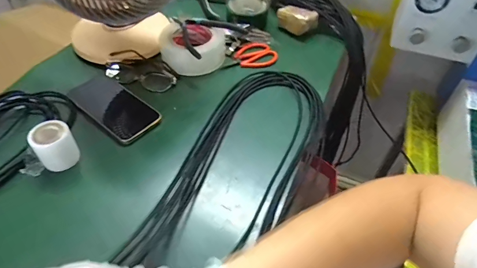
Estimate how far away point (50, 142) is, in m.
0.44
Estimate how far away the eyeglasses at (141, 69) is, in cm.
59.8
